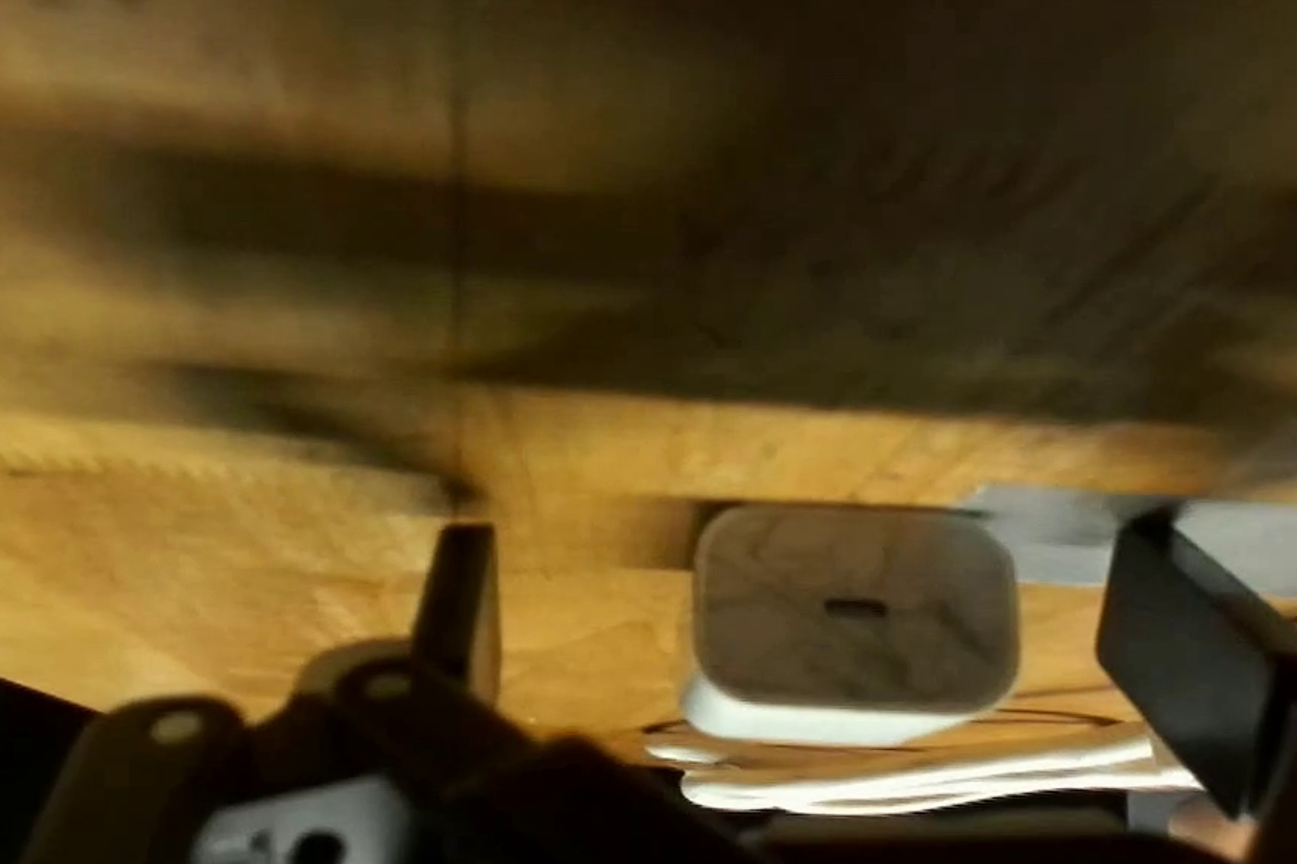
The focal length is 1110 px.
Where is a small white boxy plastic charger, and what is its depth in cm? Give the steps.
Location: (854, 633)
Endpoints: (694, 620), (1017, 631)
Size in pixels = √((1017 - 694)² + (631 - 620)²) = 323 px
True size ≈ 4.1 cm
Distance = focal length × true size / size in pixels = 1110 × 4.1 / 323 = 14.1 cm
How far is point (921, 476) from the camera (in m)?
0.132
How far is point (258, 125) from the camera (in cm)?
7.1
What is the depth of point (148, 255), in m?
0.088
